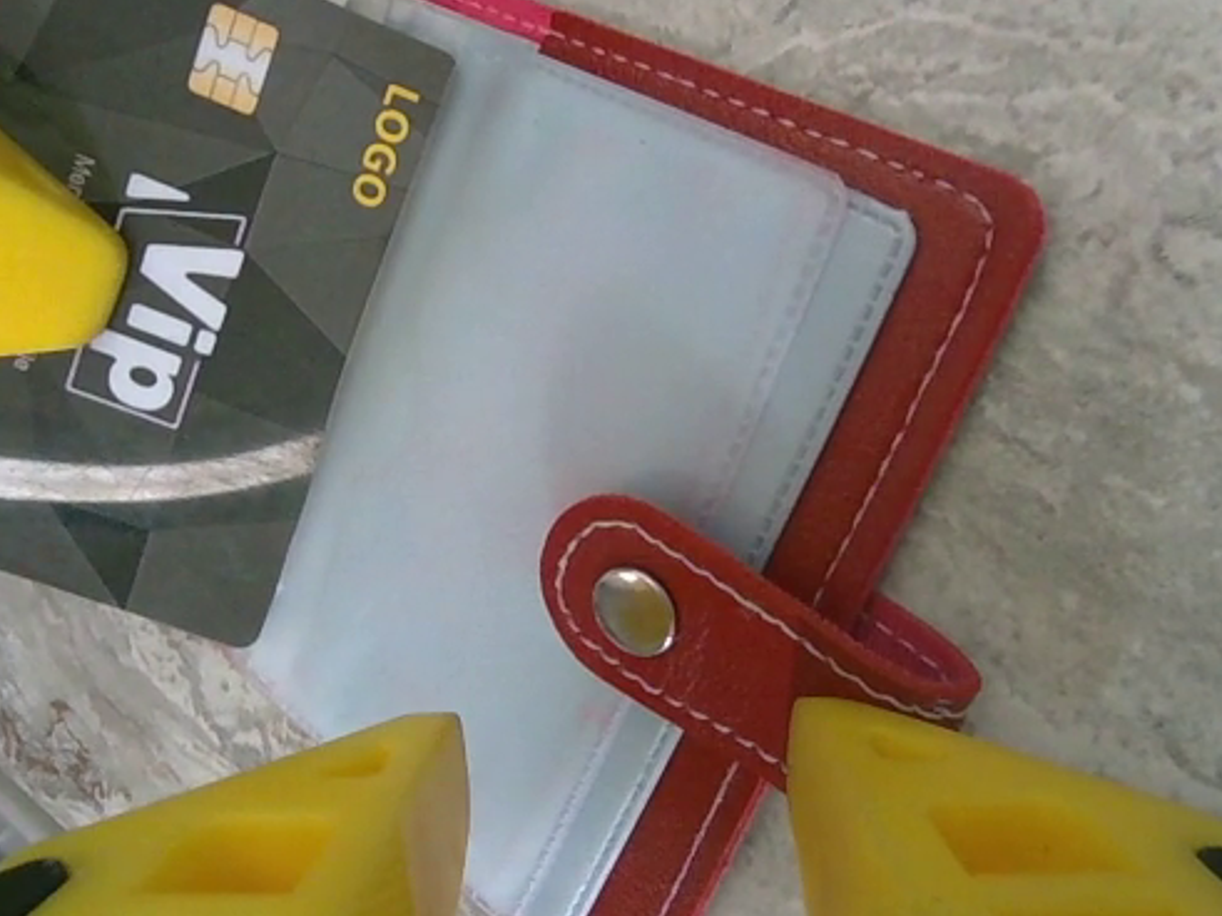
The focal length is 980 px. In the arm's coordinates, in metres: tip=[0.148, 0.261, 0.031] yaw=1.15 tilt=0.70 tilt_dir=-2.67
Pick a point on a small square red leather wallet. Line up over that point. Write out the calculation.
Small square red leather wallet: at (914, 359)
Spot straight below the gripper: (659, 732)
Error right in the picture ≈ 0.024 m
Error up in the picture ≈ 0.037 m
Picture right, in the arm's axes = (cos(yaw), sin(yaw)) = (cos(1.15), sin(1.15)) = (0.408, 0.913)
Picture up, in the arm's axes = (-sin(yaw), cos(yaw)) = (-0.913, 0.408)
Move = error right × picture right + error up × picture up = 0.024 × (0.408, 0.913) + 0.037 × (-0.913, 0.408) = (-0.024, 0.037) m
New position = tip + move = (0.148, 0.261) + (-0.024, 0.037) = (0.124, 0.298) m
Length of the move = √((-0.024)² + 0.037²) = 0.044 m
Lined up already (within 0.02 m)? 0.044 ≥ 0.02, so no
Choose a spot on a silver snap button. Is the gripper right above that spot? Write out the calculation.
Silver snap button: at (633, 611)
Spot straight below the gripper: (659, 732)
Error right in the picture ≈ -0.001 m
Error up in the picture ≈ 0.013 m
Picture right, in the arm's axes = (cos(yaw), sin(yaw)) = (cos(1.15), sin(1.15)) = (0.408, 0.913)
Picture up, in the arm's axes = (-sin(yaw), cos(yaw)) = (-0.913, 0.408)
Move = error right × picture right + error up × picture up = -0.001 × (0.408, 0.913) + 0.013 × (-0.913, 0.408) = (-0.012, 0.004) m
New position = tip + move = (0.148, 0.261) + (-0.012, 0.004) = (0.136, 0.265) m
Length of the move = √((-0.012)² + 0.004²) = 0.013 m
Lined up (within 0.02 m)? 0.013 < 0.02, so yes
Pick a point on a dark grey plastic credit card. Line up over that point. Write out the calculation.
Dark grey plastic credit card: at (230, 285)
Spot straight below the gripper: (659, 732)
Error right in the picture ≈ -0.057 m
Error up in the picture ≈ 0.048 m
Picture right, in the arm's axes = (cos(yaw), sin(yaw)) = (cos(1.15), sin(1.15)) = (0.408, 0.913)
Picture up, in the arm's axes = (-sin(yaw), cos(yaw)) = (-0.913, 0.408)
Move = error right × picture right + error up × picture up = -0.057 × (0.408, 0.913) + 0.048 × (-0.913, 0.408) = (-0.067, -0.032) m
New position = tip + move = (0.148, 0.261) + (-0.067, -0.032) = (0.081, 0.229) m
Length of the move = √((-0.067)² + (-0.032)²) = 0.074 m
Lined up already (within 0.02 m)? 0.074 ≥ 0.02, so no
